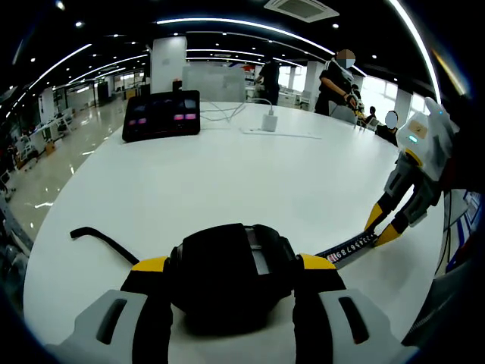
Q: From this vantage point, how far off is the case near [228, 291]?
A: 2.5 inches
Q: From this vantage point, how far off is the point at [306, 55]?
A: 161.9 inches
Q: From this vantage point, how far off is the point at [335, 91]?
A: 42.1 inches
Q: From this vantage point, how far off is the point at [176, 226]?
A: 7.1 inches
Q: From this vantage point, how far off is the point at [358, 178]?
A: 12.9 inches
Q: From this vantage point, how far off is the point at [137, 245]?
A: 5.8 inches
